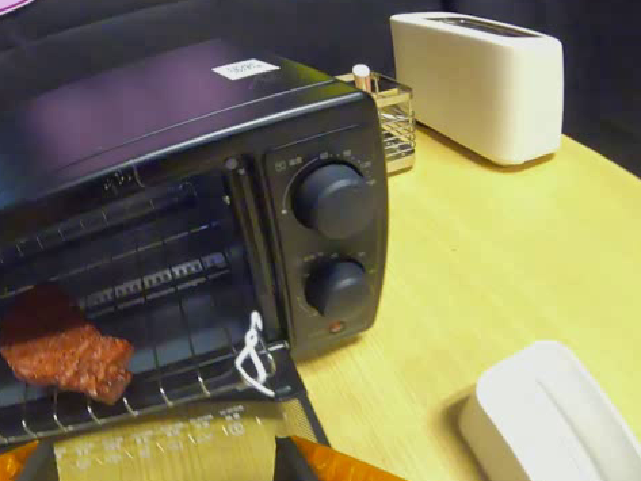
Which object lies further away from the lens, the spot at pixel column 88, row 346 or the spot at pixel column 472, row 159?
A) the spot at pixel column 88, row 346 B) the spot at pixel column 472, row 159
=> B
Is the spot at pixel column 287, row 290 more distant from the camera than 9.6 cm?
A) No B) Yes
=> B
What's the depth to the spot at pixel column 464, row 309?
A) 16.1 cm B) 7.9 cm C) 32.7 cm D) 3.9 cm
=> C
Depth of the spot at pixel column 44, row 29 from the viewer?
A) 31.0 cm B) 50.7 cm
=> B
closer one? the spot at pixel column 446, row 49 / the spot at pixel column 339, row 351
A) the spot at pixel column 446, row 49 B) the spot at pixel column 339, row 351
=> B
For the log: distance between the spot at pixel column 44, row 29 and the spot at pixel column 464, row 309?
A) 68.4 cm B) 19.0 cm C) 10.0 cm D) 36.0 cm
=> A
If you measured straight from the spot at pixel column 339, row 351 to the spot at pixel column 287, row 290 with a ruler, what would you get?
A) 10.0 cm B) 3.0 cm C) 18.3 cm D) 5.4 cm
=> A
